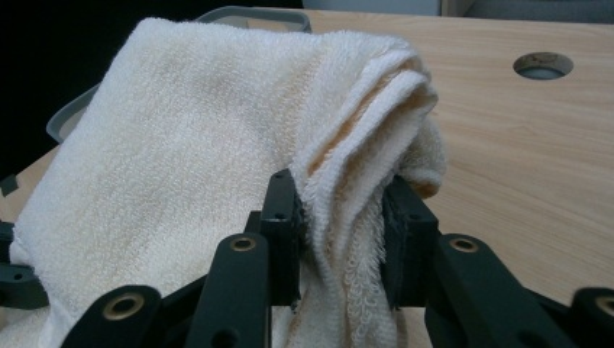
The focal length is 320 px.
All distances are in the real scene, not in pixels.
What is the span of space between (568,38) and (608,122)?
0.435ft

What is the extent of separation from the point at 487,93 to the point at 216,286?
0.337 metres

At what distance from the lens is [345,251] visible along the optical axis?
0.083 metres

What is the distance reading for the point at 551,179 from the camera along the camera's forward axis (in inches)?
9.27

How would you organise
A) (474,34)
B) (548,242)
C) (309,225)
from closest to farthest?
(309,225), (548,242), (474,34)

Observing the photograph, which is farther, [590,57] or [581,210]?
[590,57]

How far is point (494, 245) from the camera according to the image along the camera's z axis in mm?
216

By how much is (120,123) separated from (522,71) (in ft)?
1.187

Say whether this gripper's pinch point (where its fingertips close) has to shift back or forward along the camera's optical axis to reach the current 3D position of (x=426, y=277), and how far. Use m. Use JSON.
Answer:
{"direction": "back", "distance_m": 0.036}

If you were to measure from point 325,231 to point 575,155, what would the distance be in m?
0.262

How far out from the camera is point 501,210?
230mm

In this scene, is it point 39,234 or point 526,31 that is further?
point 526,31

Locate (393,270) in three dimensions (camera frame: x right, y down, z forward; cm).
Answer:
(2.2, 2.5, 8.0)

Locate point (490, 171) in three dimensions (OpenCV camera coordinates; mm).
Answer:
(149, -1, 254)

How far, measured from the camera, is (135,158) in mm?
125

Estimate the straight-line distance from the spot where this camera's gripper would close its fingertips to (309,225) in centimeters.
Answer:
3.1

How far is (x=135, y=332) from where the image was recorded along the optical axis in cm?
5.0

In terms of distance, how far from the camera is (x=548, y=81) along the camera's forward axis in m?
0.299

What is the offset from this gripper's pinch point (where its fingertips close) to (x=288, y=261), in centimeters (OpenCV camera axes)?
(-1.3, 1.4, -3.8)

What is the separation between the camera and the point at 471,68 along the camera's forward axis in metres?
0.342

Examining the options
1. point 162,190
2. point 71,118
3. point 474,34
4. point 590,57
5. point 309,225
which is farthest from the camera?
point 474,34

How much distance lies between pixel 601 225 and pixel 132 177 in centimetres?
27.7

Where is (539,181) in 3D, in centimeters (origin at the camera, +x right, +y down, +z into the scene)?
(17.7, 0.6, 23.7)

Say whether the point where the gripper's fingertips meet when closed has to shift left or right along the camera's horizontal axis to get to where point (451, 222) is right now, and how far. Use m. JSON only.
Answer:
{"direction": "right", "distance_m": 0.100}

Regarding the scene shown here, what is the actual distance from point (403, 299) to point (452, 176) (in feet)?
0.686

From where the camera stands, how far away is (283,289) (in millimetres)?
77

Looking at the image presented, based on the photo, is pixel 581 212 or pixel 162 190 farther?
pixel 581 212
